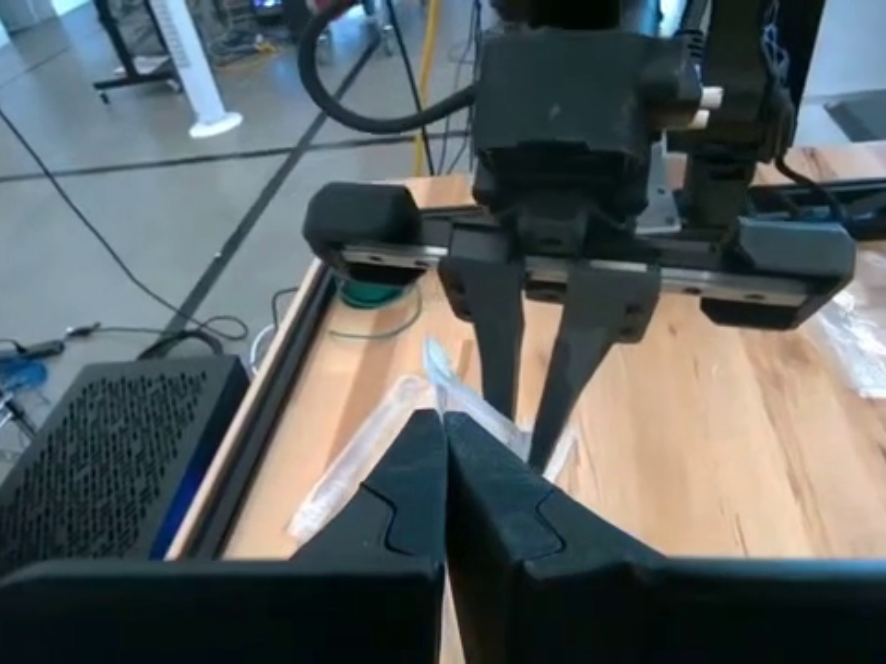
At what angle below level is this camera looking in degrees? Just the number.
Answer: 42
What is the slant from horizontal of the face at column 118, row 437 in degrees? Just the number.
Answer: 2
